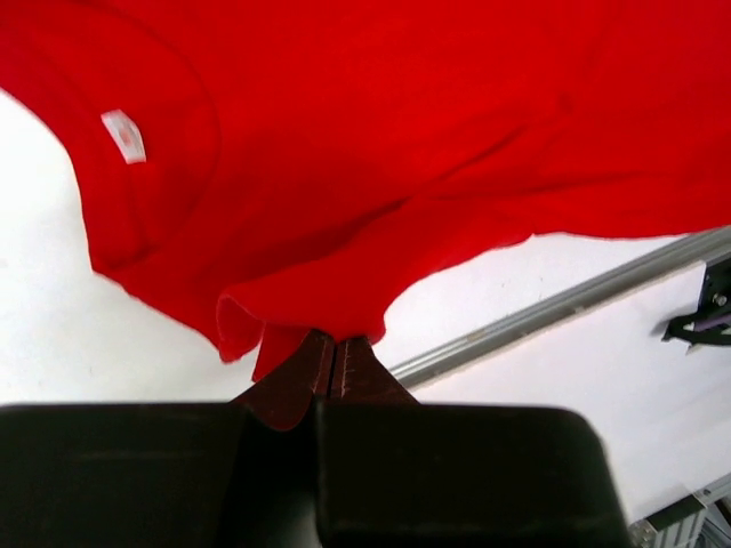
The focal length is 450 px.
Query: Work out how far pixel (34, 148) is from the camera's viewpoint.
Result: approximately 23.6cm
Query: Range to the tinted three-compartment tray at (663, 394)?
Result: not in view
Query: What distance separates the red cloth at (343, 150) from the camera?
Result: approximately 28.3cm
